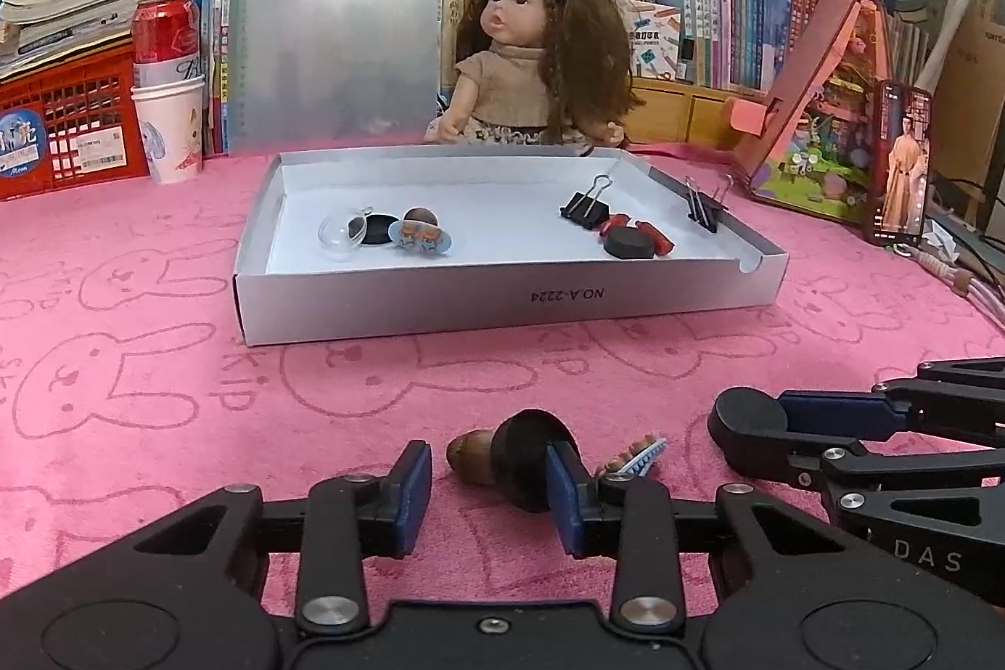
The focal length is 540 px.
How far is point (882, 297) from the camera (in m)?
0.34
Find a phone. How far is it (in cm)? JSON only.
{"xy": [896, 204], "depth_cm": 42.6}
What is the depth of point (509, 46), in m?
0.47
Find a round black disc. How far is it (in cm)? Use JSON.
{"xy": [522, 440], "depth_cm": 15.3}
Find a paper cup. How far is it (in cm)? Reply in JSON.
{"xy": [167, 109], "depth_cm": 40.8}
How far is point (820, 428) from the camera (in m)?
0.19
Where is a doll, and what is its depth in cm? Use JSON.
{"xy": [541, 40], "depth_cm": 46.2}
